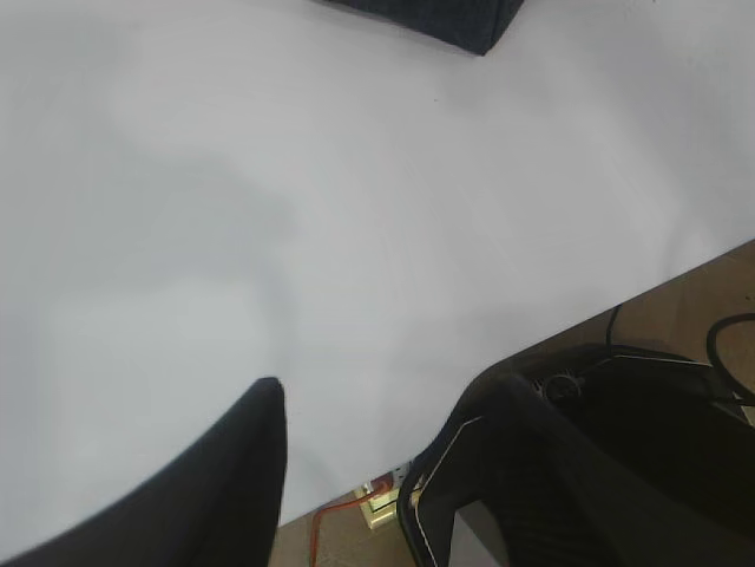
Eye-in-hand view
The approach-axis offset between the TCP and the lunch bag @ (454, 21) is 261 millimeters.
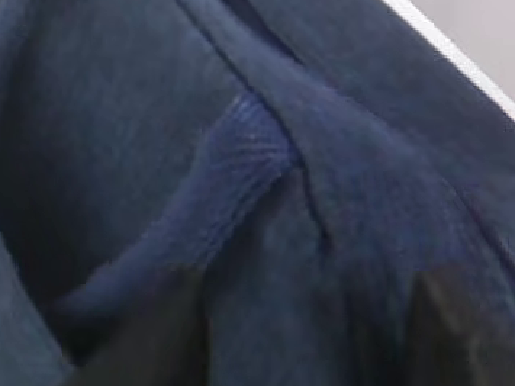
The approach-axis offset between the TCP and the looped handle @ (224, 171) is 17 millimeters.
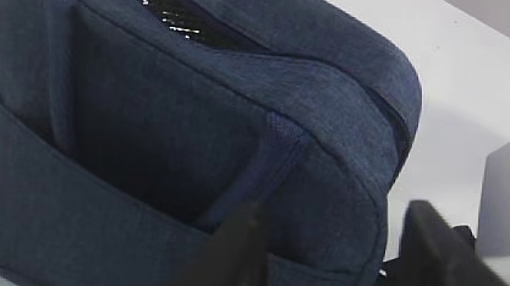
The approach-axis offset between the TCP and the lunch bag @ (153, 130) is 145 millimeters.
